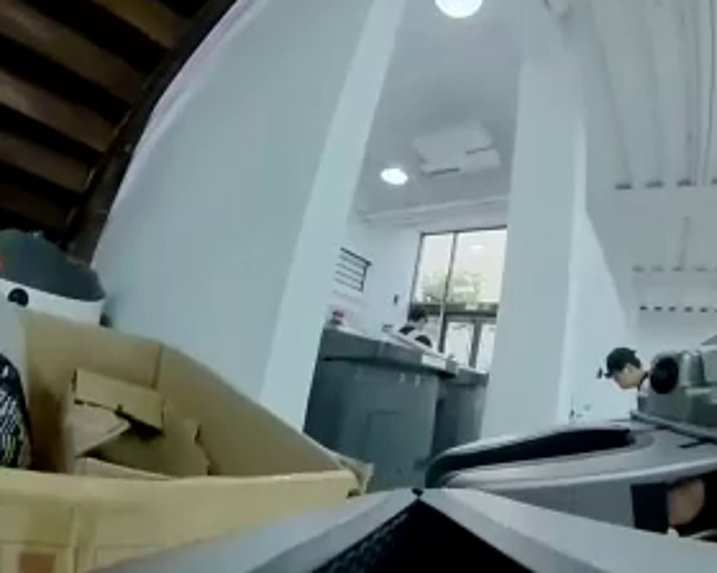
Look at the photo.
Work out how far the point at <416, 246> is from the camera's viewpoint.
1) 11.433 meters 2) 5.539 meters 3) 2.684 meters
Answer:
2) 5.539 meters
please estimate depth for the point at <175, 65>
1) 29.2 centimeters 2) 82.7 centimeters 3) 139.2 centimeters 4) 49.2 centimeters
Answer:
3) 139.2 centimeters
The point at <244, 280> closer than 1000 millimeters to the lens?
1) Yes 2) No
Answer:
1) Yes
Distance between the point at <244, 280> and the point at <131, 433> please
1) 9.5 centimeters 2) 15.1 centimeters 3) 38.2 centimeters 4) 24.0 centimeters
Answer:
3) 38.2 centimeters
